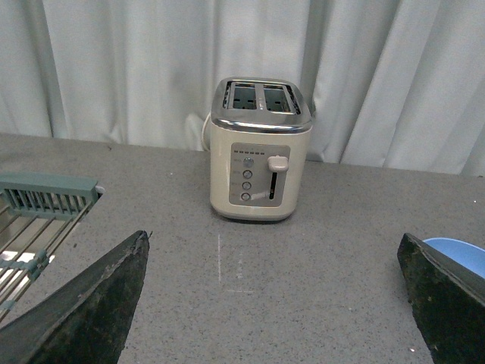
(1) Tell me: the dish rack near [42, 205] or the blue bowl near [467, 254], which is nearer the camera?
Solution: blue bowl
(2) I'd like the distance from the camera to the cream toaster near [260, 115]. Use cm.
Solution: 43.7
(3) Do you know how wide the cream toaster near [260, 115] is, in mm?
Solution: 143
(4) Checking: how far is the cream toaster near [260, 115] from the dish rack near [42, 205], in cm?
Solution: 48.5
